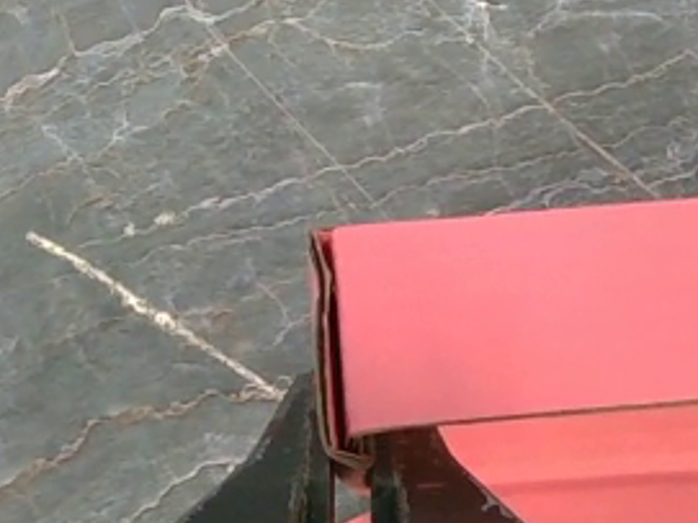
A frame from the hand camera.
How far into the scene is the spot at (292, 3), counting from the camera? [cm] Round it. 21 cm, roughly.
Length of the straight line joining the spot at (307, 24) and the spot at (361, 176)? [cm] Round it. About 4 cm, straight-line.
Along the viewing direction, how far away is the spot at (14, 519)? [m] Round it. About 0.19 m from the camera.
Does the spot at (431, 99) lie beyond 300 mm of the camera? nope
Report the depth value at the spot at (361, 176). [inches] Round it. I'd say 8 in.
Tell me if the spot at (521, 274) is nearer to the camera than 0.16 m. yep
